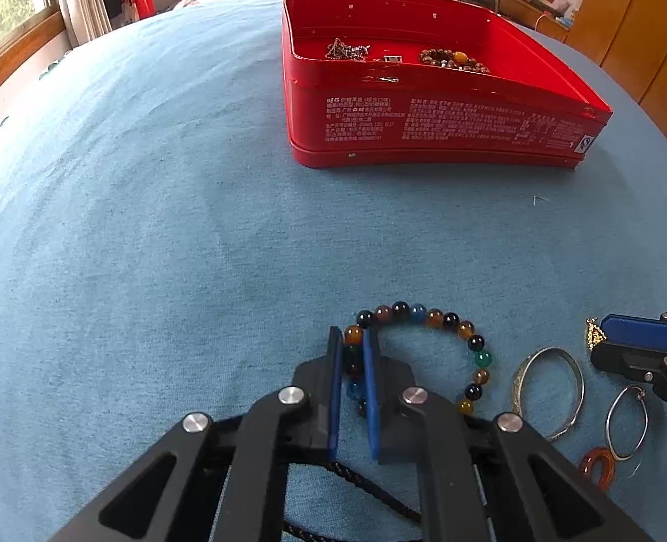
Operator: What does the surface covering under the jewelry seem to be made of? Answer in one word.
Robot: Fabric
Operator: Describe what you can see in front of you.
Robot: A beaded bracelet with multicolored round beads lies by the tips of my gripper, with a black braided cord nearby and some rings or bangles to the right. Further back, an open red container with white printed text holds a few more pieces of jewelry. Everything rests on a wide blue surface, and part of another gripper-like tool shows at the right edge.
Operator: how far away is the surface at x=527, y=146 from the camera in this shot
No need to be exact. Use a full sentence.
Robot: The depth of the surface at x=527, y=146 is 17 cm.
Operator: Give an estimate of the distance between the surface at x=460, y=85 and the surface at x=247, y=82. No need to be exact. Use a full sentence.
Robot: The real-world distance between the surface at x=460, y=85 and the surface at x=247, y=82 is approximately 18 cm.
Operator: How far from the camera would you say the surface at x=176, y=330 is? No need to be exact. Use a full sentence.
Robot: The surface at x=176, y=330 has a depth from the camera of 12 cm.
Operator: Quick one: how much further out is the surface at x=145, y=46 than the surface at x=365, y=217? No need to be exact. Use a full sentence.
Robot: The distance from the camera to the surface at x=145, y=46 exceeds that to the surface at x=365, y=217 by 13 cm.
